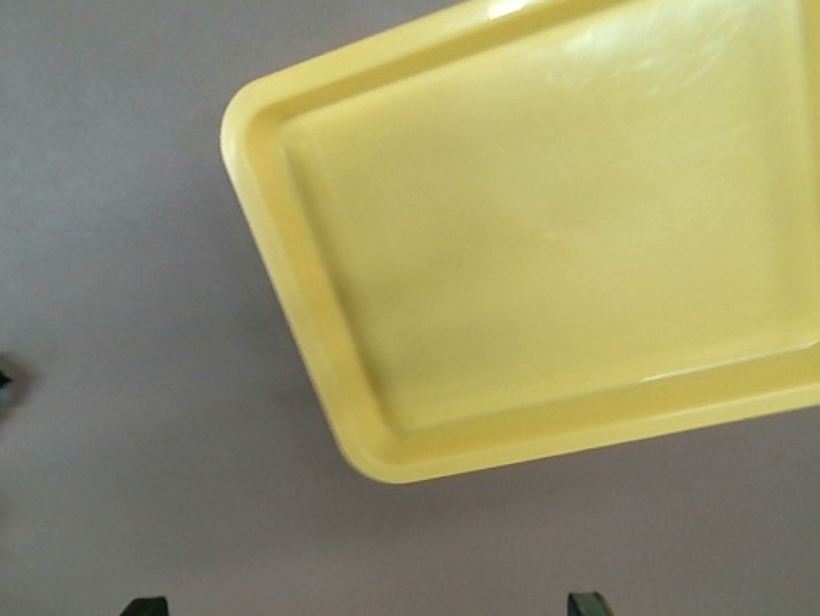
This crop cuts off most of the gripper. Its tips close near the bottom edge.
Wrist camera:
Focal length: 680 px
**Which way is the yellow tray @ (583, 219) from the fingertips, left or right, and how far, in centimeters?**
I'd say 11.2 centimeters to the right.

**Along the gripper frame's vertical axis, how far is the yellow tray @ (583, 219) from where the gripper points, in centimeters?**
It's 11.5 centimeters up.

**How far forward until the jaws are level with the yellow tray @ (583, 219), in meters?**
Roughly 0.242 meters.

